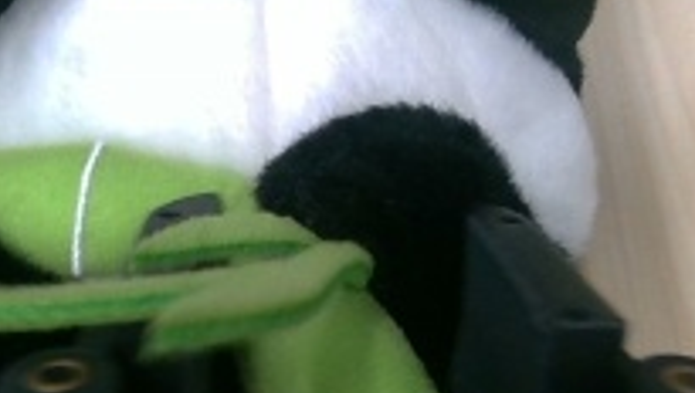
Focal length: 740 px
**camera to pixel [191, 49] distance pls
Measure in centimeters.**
The depth is 11.5 cm.

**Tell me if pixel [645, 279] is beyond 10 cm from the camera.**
yes

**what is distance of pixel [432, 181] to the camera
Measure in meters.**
Close to 0.101 m.

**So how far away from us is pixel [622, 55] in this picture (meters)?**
I'd say 0.218 m.

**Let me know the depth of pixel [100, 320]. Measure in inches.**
Its depth is about 3.0 in.

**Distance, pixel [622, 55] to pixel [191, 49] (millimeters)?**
They're about 145 mm apart.

